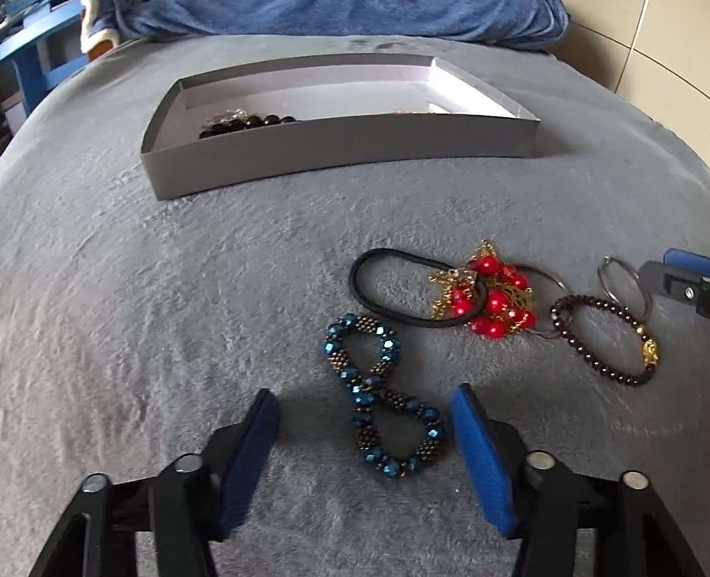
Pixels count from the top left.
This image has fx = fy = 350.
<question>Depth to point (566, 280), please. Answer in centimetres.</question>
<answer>16.8 cm.</answer>
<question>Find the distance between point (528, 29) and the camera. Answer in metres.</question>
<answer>0.683 m.</answer>
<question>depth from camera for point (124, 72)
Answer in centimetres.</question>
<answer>45.0 cm.</answer>
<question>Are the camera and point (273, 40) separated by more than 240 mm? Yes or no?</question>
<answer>Yes.</answer>
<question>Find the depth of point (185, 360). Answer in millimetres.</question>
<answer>127 mm.</answer>
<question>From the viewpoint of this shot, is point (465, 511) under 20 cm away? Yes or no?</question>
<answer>Yes.</answer>
